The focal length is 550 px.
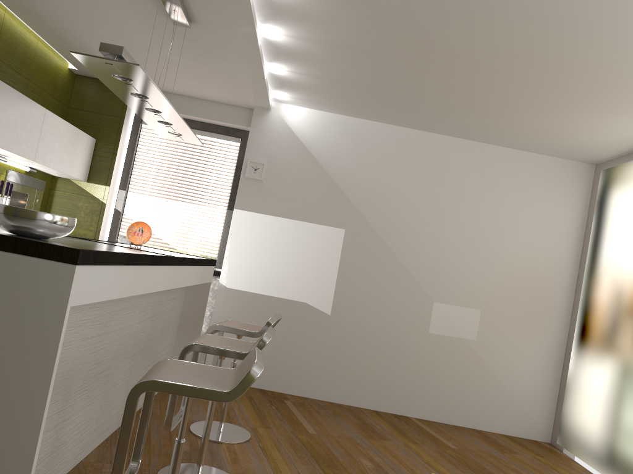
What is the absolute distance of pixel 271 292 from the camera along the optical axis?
5.27 meters

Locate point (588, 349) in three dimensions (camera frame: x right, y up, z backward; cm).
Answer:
(242, -101, -489)

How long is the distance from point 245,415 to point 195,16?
2.91m

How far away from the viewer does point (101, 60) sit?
2.56 m

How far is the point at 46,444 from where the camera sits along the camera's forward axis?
7.79ft

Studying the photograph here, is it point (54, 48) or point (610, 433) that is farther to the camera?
point (54, 48)

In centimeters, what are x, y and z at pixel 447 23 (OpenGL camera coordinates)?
(75, 123, -317)

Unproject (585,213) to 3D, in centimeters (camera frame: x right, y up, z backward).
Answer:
(265, 23, -540)

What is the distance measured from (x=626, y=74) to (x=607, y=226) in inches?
77.4

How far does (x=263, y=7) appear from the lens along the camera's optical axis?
3.40 meters

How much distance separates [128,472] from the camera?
7.06 ft

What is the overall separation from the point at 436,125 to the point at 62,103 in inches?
141

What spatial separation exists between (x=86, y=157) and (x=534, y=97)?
13.1 feet

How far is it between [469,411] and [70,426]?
3.81m

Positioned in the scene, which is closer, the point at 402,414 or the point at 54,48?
the point at 54,48

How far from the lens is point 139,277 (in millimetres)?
2564

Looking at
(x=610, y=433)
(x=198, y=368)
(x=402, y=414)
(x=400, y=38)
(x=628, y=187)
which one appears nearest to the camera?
(x=198, y=368)

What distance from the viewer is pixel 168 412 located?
2.71m

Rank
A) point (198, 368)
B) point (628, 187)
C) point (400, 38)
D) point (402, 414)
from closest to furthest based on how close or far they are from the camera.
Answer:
point (198, 368), point (400, 38), point (628, 187), point (402, 414)

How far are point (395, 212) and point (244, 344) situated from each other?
276cm

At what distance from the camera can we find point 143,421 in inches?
88.1

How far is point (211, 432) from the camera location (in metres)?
3.68

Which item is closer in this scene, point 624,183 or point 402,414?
point 624,183
